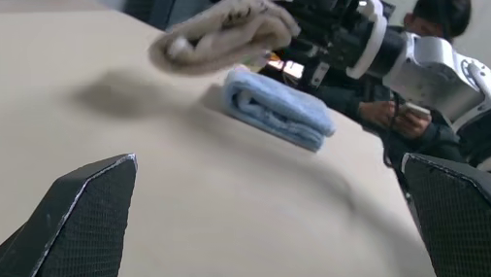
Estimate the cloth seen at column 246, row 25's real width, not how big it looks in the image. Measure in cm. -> 6
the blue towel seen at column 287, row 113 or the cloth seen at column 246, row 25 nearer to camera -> cloth
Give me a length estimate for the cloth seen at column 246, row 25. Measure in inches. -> 5
